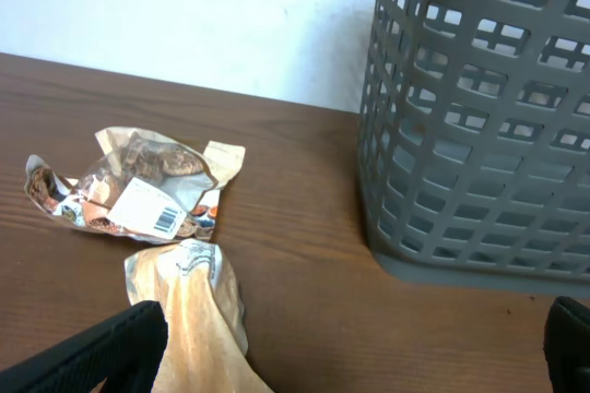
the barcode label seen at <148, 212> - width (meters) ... 0.049
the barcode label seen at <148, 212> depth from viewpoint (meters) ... 0.274
